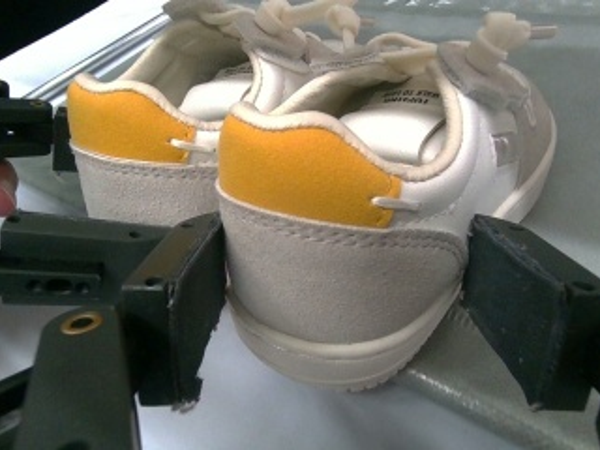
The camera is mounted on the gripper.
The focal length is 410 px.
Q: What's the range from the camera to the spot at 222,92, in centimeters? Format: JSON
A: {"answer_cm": 12.1}
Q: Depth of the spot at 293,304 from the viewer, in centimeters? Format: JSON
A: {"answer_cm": 8.6}
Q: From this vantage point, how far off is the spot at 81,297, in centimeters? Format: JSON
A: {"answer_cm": 9.6}
